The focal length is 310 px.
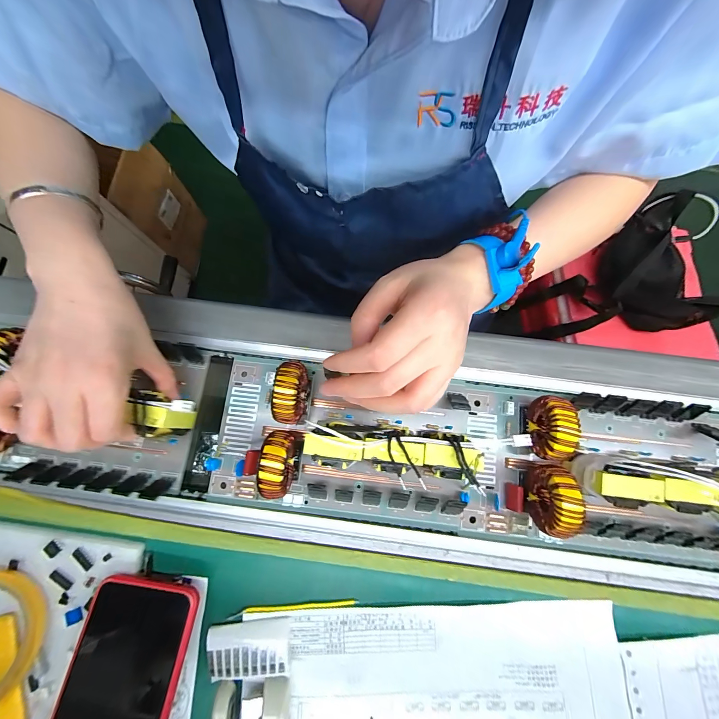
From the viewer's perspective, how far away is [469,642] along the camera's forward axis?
0.25 meters

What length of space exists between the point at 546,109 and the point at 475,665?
388 mm

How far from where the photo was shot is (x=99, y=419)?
0.669ft

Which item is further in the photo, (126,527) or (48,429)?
(126,527)

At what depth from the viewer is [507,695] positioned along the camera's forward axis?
9.40 inches

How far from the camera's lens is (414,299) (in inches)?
6.69

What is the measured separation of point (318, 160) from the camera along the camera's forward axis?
22.8 cm

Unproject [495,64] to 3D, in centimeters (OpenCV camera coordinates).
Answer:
(6.7, -14.7, 15.5)

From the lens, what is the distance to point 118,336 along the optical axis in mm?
215

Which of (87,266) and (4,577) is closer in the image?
(87,266)

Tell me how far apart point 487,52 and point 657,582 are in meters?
0.39

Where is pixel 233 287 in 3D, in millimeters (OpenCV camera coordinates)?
(-535, -302, 1317)

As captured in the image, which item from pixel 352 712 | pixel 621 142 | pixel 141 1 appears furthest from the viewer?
pixel 352 712

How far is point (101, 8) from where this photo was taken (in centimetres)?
18.0

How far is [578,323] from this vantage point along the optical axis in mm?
581

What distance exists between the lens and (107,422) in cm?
20.6

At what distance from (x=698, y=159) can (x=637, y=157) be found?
0.155 ft

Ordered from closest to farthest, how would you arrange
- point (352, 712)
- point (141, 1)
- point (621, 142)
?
1. point (141, 1)
2. point (621, 142)
3. point (352, 712)

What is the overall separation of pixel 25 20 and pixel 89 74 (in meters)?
0.03

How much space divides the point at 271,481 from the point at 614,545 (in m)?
0.30

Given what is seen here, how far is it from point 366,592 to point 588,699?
0.594 ft

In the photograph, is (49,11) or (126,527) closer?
(49,11)

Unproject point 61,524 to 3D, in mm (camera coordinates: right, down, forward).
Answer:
(-247, 136, 258)
